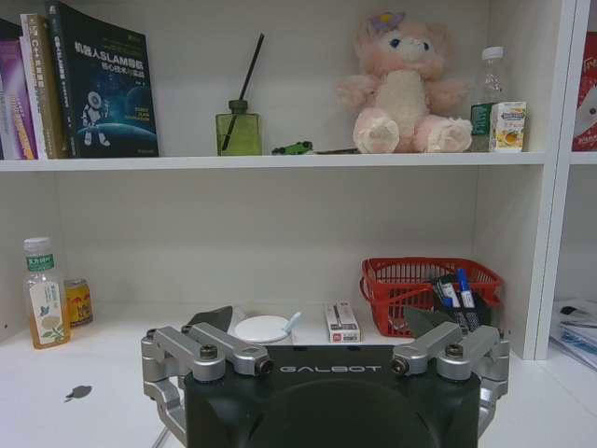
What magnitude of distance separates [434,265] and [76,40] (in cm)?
82.6

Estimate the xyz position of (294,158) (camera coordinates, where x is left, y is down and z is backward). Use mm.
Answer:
(10, -111, -570)

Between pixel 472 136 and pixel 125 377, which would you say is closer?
pixel 125 377

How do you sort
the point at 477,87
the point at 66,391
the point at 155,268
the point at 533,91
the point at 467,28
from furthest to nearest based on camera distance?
1. the point at 155,268
2. the point at 467,28
3. the point at 477,87
4. the point at 533,91
5. the point at 66,391

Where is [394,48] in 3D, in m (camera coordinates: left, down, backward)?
(-0.170, -0.332, -0.664)

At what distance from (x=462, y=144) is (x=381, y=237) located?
0.291m

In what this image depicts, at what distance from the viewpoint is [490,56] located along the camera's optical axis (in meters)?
0.614

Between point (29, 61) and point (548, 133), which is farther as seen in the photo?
point (29, 61)

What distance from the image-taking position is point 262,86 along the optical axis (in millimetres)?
780

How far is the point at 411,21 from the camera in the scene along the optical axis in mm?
674

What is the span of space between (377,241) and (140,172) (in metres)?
0.563

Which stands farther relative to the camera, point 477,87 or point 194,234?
point 194,234

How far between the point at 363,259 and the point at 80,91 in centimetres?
64.8

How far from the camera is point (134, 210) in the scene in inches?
33.52

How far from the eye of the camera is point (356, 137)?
1.800ft

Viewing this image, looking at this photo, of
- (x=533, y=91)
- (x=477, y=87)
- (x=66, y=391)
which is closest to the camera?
(x=66, y=391)

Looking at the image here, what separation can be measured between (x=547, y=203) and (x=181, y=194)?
0.711 metres

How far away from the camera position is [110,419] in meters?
0.470

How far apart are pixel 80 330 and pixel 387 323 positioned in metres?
0.617

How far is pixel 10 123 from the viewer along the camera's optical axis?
0.653 metres

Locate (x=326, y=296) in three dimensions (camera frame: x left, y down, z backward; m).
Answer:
(-0.061, 0.156, -0.859)

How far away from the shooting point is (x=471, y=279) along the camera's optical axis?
0.793 meters

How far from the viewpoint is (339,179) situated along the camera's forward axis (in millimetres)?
809
